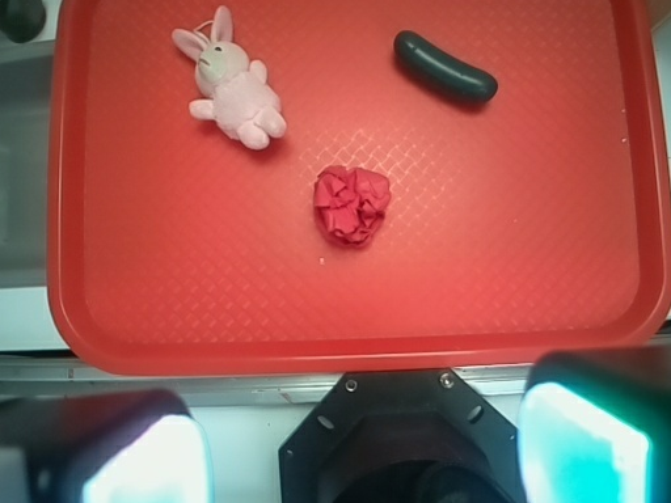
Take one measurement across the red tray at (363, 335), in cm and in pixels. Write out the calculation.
Physical size ≈ 40.5 cm
Edge pixels: (51, 159), (666, 159)
Size in pixels = 666 - 51 = 615 px
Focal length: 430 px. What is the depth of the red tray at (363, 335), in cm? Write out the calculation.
Distance = focal length × physical size / size in pixels = 430 × 40.5 / 615 = 28.3 cm
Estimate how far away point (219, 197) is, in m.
0.281
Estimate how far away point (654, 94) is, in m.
0.278
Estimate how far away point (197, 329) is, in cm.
27.6
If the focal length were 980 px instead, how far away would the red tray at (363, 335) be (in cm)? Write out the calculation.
Distance = focal length × physical size / size in pixels = 980 × 40.5 / 615 = 64.5 cm
